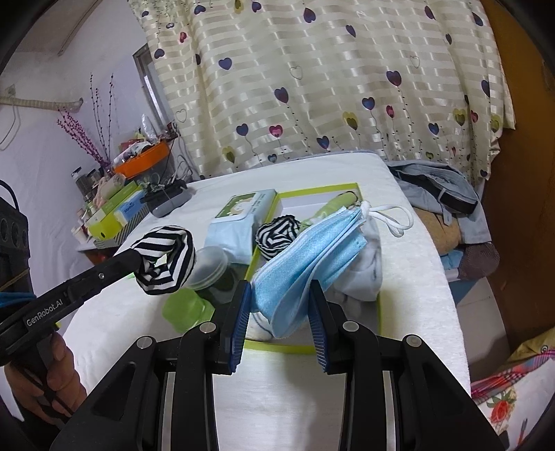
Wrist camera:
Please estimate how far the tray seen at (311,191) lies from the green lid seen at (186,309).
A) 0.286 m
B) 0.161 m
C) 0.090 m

A

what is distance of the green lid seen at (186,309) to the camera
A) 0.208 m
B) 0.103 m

A

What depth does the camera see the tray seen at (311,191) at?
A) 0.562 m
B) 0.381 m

B

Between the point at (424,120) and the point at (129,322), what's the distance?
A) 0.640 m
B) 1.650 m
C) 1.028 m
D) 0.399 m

C

